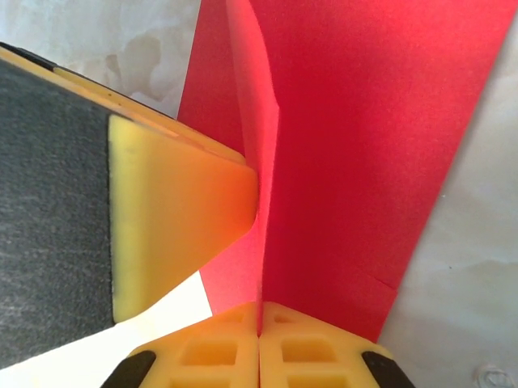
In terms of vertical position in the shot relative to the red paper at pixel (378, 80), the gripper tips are further down.
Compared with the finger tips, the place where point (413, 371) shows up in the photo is lower.
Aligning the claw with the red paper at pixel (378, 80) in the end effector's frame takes 1.2 inches right and 2.5 inches up.
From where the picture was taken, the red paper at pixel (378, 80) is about 3.1 inches away.
